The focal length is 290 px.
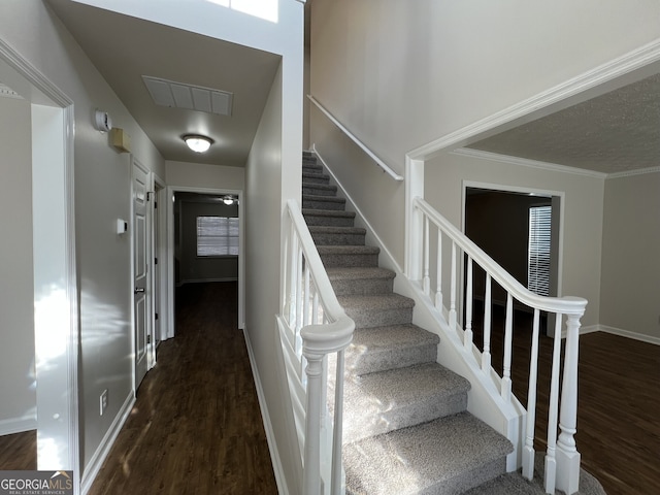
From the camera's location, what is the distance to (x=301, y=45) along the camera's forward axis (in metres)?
1.74

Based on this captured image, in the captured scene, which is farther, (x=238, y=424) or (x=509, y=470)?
(x=238, y=424)

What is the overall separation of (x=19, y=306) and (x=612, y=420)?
459 cm

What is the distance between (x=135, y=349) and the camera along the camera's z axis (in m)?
2.60

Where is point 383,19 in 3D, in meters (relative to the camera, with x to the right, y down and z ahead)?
(0.51, -2.17, 2.77)

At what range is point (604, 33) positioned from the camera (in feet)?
4.01

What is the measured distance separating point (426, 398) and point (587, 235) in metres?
4.26

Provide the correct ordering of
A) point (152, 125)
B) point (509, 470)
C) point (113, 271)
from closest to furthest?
point (509, 470)
point (113, 271)
point (152, 125)

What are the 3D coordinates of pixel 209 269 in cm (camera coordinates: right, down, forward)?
(-354, 65, 858)

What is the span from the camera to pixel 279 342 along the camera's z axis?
1.72 meters

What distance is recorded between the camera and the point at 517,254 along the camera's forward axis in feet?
18.0

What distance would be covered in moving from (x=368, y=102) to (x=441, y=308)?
2192mm

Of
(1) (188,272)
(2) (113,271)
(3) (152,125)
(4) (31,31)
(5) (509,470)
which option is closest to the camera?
(4) (31,31)

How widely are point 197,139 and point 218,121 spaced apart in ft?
1.33

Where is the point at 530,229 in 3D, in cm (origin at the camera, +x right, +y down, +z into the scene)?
(360, -32, 522)

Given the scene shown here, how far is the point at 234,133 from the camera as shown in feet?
9.71

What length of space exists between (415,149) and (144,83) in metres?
2.02

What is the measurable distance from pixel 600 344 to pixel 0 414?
20.4 ft

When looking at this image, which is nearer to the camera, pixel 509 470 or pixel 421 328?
pixel 509 470

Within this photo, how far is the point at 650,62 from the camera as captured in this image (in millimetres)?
1077

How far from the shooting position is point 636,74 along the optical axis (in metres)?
1.15

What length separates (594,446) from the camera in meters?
2.02

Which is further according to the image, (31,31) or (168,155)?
(168,155)
